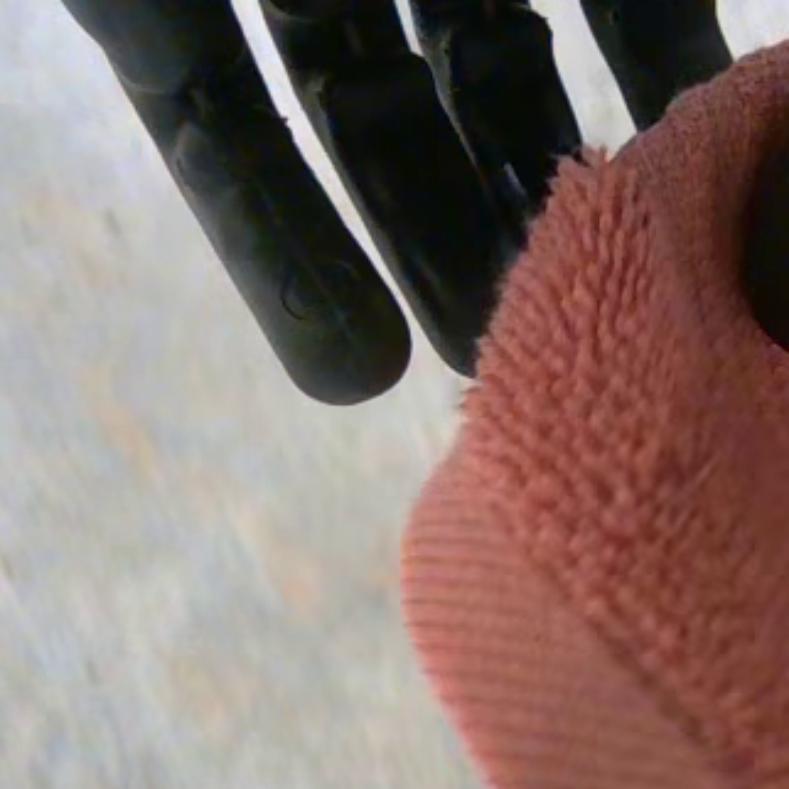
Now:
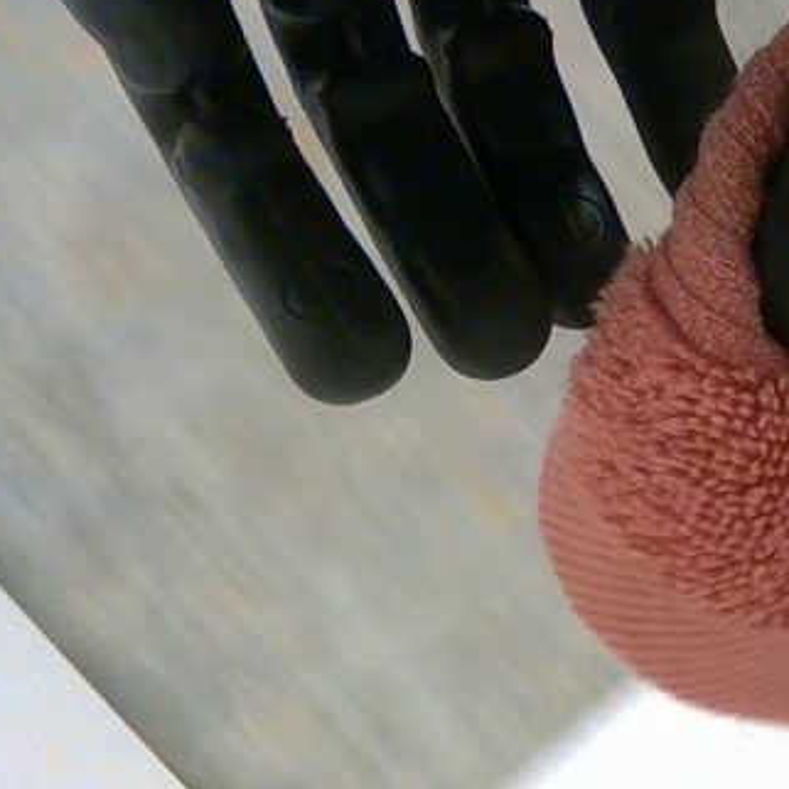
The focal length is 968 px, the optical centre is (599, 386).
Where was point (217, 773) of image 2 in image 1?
out of view
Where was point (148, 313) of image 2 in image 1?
[227, 734]
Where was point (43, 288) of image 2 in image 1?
[136, 704]
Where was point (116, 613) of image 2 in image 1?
out of view
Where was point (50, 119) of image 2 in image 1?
[170, 549]
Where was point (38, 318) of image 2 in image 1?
[126, 732]
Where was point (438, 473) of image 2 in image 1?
out of view
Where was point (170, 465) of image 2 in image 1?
out of view
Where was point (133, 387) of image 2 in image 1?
out of view
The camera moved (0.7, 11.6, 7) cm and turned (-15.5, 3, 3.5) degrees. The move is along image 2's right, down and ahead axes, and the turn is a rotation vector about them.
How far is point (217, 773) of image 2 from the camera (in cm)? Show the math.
Same point in image 1: out of view, so can't triangulate
Depth by eye ≈ 60.7 cm
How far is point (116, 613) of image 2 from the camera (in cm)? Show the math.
Same point in image 1: out of view, so can't triangulate
Depth by eye ≈ 59.8 cm
